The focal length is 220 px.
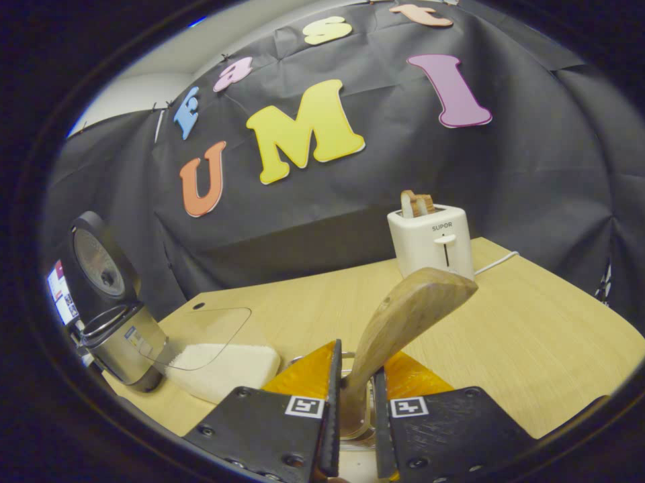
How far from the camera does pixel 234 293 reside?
755 mm

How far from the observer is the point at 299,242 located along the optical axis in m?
0.684

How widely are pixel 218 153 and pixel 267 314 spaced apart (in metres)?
0.691

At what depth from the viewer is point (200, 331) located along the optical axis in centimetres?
49.0

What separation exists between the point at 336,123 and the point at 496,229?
21.72 inches

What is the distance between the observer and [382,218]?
1.874 feet

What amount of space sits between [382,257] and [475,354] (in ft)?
1.500

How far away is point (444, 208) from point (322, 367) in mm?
396

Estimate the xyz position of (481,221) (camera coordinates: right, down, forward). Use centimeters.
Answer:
(42.9, -7.6, 49.0)

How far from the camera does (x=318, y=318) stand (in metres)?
0.416

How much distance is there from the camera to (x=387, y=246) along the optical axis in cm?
61.0

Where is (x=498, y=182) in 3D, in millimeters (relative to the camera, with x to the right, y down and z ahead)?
(444, -194, 422)

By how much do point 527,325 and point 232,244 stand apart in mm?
861

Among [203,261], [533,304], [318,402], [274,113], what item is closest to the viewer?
[318,402]

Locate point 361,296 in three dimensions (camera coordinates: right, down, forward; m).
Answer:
(0.083, 0.132, 0.453)

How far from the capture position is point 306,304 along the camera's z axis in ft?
1.638

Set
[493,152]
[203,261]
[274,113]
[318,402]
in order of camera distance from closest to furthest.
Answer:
[318,402]
[493,152]
[274,113]
[203,261]

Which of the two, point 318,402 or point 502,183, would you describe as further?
point 502,183

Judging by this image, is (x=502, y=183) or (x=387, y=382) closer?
(x=387, y=382)

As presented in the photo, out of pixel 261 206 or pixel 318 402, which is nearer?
pixel 318 402

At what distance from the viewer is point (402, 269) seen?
45.4cm

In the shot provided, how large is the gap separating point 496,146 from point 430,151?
19.2 centimetres

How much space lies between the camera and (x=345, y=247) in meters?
0.648
